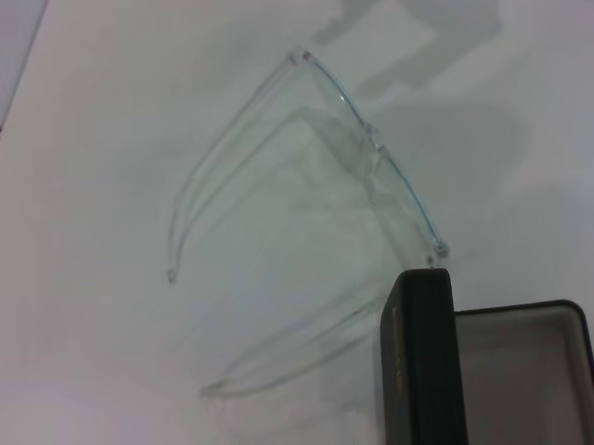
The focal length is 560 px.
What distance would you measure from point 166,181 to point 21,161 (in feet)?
0.400

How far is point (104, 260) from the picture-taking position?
359 mm

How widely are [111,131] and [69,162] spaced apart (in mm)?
37

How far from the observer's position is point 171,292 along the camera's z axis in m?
0.334

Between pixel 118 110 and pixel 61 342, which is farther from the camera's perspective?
pixel 118 110

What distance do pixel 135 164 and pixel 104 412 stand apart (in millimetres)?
159

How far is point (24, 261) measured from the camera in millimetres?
381

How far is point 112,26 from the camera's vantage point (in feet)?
1.453

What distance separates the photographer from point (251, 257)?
1.095 feet

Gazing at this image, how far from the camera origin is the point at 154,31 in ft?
1.411

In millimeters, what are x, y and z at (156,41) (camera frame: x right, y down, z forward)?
(-100, -138, 426)

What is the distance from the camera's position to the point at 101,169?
388mm

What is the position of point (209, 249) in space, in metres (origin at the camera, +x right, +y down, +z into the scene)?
(-0.049, 0.015, 0.341)

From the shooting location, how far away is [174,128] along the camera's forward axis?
38.8 centimetres

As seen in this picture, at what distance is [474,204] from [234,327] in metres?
0.153

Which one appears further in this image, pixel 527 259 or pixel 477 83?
pixel 477 83

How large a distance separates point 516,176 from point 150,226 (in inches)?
8.72

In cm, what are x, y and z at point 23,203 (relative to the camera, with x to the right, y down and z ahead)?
(-18.7, -1.5, 39.9)

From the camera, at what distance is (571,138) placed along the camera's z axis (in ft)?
1.070

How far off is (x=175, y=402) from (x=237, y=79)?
0.217 m
